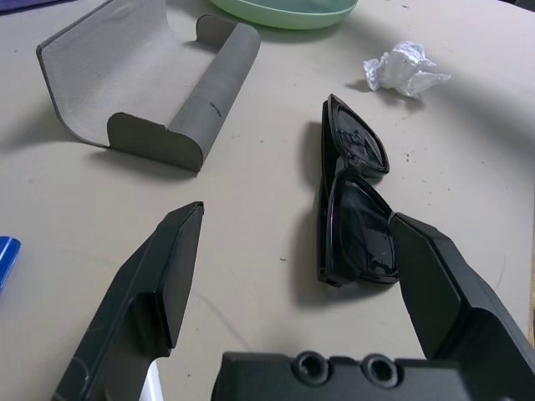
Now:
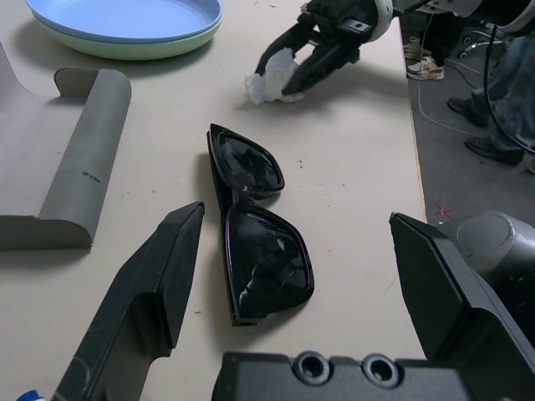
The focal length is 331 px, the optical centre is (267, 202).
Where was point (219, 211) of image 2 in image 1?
[321, 175]
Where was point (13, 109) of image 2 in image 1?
[157, 42]
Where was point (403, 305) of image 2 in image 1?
hidden
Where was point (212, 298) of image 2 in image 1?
[298, 252]
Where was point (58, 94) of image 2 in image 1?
[194, 38]
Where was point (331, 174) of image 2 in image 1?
[438, 175]
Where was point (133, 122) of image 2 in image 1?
[254, 77]
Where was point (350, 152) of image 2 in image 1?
[462, 160]
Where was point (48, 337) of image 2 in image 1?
[149, 235]
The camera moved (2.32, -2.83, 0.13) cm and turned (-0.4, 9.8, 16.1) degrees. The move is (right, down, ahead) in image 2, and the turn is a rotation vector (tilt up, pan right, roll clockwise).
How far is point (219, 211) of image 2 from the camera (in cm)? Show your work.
Same point in image 1: (321, 175)
Lens distortion: small
With the camera's turn undone = (321, 175) rotated by (0.4, -9.8, -16.1) degrees = (255, 167)
Disparity in y = 167 − 211 = -44 px
Pixels from centre = 167 − 202 = -35 px
Depth = (focal length × move down − pixels from centre × move ahead) / disparity = (331 × (-2.83) − (-35) × 0.13) / (-44) = (-936.73 − (-4.55)) / (-44) = -932.18 / (-44) = 21.2 cm
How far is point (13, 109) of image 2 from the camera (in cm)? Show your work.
Same point in image 1: (157, 42)
Lens distortion: small
With the camera's turn undone = (157, 42) rotated by (0.4, -9.8, -16.1) degrees = (44, 73)
Disparity in y = 73 − 109 = -36 px
Pixels from centre = 73 − 202 = -129 px
Depth = (focal length × move down − pixels from centre × move ahead) / disparity = (331 × (-2.83) − (-129) × 0.13) / (-36) = (-936.73 − (-16.77)) / (-36) = -919.96 / (-36) = 25.6 cm
